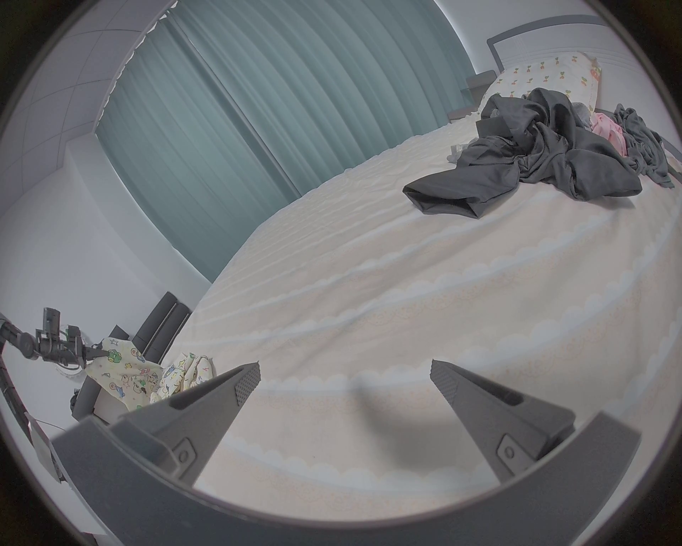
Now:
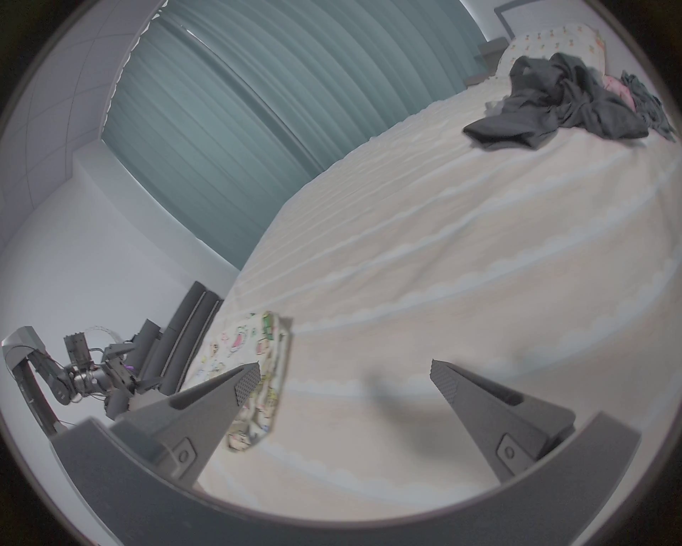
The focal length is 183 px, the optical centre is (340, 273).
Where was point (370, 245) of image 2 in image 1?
[288, 311]
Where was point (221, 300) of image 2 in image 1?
[190, 312]
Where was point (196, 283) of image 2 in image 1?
[168, 293]
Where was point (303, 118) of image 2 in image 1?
[285, 143]
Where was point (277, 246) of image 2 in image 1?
[235, 278]
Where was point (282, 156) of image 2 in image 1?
[263, 179]
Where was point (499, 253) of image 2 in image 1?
[374, 362]
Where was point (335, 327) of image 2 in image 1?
hidden
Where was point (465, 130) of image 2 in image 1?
[406, 188]
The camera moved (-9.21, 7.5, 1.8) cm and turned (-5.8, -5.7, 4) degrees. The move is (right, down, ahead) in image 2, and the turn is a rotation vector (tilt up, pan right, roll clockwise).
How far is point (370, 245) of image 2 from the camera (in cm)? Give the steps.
In image 1: (288, 311)
Lens distortion: small
Without the rotation = (288, 311) rotated by (5.8, 5.7, -4) degrees = (310, 294)
Shift in x = 310 - 370 = -60 px
Pixels from centre = 310 - 340 = -30 px
Depth = (focal length × move right - pixels from centre × move ahead) / shift = (183 × (-9.21) - (-30) × 1.8) / (-60) = (-1685.43 - (-54)) / (-60) = -1631.43 / (-60) = 27.2 cm
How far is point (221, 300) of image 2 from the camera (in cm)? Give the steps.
In image 1: (190, 312)
Lens distortion: too large to triangulate
Estimated depth ≈ 190.0 cm
